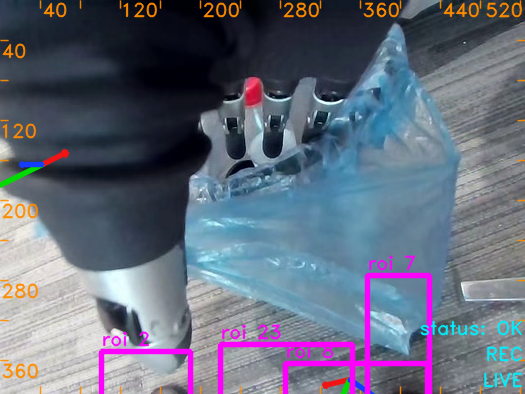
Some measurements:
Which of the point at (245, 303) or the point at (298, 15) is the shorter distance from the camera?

The point at (298, 15), I think.

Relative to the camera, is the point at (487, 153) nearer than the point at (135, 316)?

no

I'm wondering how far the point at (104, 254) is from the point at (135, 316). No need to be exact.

About 29 millimetres.

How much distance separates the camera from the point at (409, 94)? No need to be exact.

About 152 millimetres.

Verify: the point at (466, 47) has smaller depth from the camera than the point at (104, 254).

no

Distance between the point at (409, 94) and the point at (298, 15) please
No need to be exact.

roughly 136 millimetres

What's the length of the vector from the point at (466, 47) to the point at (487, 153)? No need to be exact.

Around 229 millimetres.

